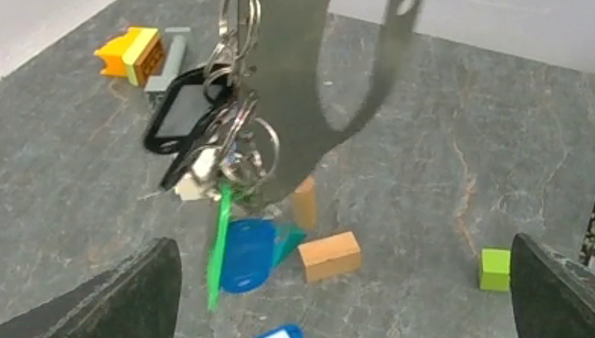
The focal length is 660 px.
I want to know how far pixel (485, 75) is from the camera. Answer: I'd say 77.4 centimetres.
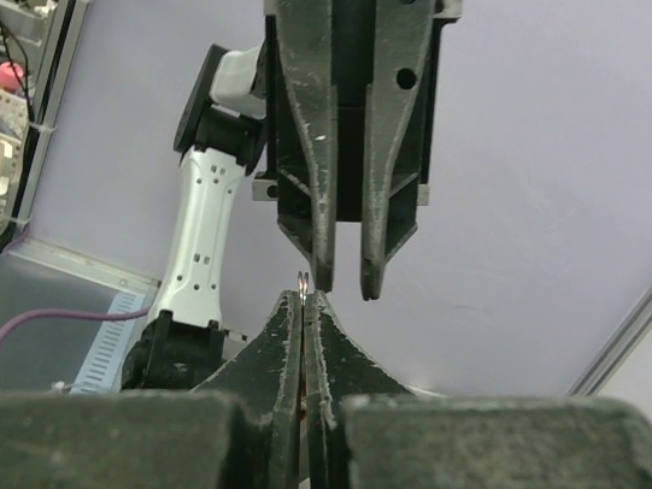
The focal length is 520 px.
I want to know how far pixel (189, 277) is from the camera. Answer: I'd say 49.7 centimetres.
